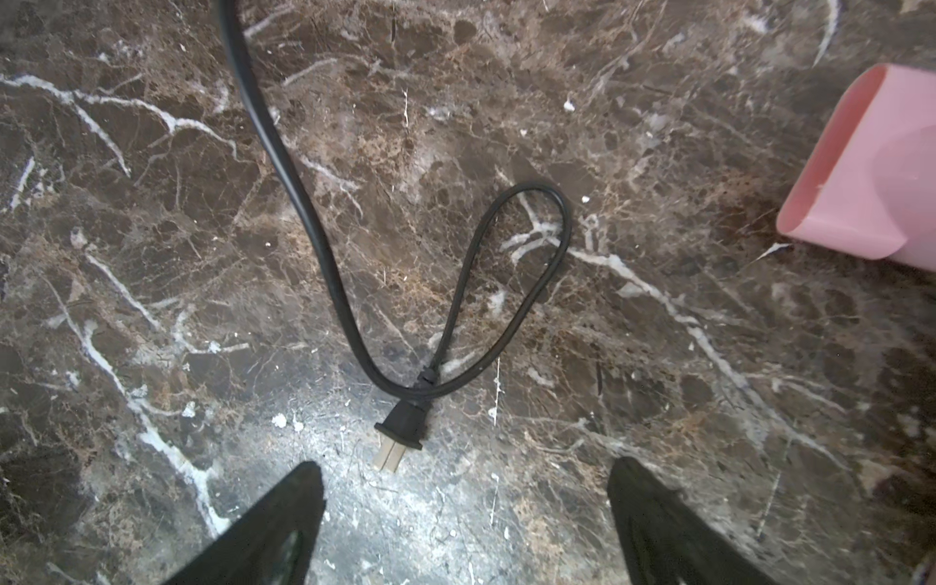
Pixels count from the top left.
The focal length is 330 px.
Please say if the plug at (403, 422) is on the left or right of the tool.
Left
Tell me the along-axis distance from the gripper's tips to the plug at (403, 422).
71 mm
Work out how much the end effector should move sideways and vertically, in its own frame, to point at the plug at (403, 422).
Left: 37 mm, down: 57 mm
